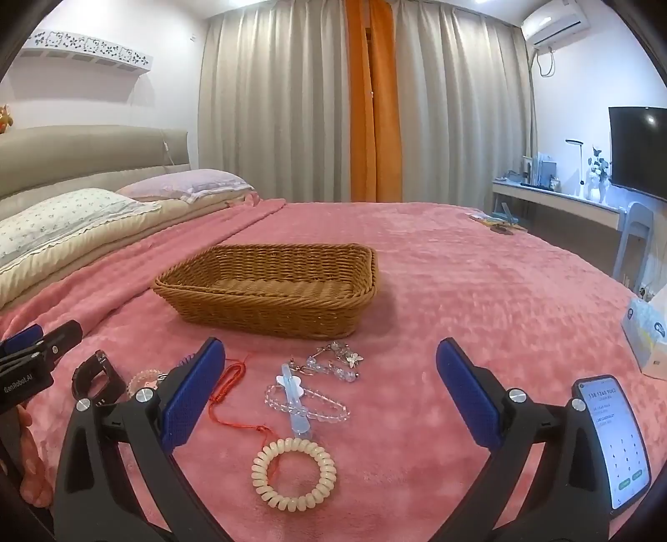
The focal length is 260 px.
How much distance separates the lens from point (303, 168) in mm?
1962

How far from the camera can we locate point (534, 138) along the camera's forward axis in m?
1.59

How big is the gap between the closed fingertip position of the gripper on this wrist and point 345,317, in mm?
119

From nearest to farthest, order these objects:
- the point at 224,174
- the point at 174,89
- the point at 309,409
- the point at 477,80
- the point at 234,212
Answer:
the point at 309,409
the point at 234,212
the point at 224,174
the point at 174,89
the point at 477,80

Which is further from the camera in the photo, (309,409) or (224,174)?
(224,174)

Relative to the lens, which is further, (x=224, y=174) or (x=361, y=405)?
(x=224, y=174)

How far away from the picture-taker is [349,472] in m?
0.13

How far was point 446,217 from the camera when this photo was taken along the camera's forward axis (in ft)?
3.26

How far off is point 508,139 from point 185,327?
258.2 cm

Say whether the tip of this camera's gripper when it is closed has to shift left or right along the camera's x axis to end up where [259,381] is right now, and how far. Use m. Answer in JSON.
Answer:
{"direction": "left", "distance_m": 0.067}

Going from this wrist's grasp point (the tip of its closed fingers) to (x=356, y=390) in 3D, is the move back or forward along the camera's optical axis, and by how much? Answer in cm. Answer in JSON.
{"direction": "forward", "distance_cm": 7.1}

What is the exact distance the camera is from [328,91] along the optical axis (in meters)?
1.70

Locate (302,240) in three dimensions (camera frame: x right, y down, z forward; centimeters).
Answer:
(-7.8, -8.0, 66.3)

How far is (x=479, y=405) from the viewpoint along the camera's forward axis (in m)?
0.07

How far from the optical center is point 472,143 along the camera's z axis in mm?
1760

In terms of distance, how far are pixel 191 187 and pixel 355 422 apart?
1016 mm

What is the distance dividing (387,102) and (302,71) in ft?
2.54

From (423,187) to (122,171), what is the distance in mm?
2124

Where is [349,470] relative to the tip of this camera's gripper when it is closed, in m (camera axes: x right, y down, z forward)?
(0.009, 0.092, 0.001)

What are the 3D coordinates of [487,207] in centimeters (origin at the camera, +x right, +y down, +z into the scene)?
(136.7, -56.5, 192.9)

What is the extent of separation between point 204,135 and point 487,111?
2.55 metres

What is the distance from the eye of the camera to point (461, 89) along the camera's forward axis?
1590 millimetres

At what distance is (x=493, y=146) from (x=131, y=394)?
2.54 meters

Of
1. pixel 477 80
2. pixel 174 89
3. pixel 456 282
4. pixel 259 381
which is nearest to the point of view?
pixel 259 381

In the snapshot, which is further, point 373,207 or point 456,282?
point 373,207

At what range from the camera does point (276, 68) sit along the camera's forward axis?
1.66 meters

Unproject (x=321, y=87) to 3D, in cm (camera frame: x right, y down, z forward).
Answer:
(-9.1, -150.0, 170.8)
